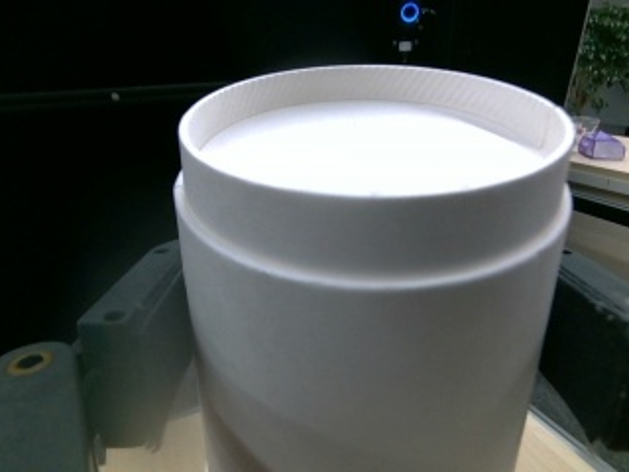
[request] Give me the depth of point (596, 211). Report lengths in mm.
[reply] 1031
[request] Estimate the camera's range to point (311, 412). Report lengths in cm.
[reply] 6.3
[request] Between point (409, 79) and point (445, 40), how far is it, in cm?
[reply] 138.8
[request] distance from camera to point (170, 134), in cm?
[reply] 114.8
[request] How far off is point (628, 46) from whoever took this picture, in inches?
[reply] 141.7
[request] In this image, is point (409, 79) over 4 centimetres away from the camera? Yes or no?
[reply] Yes.
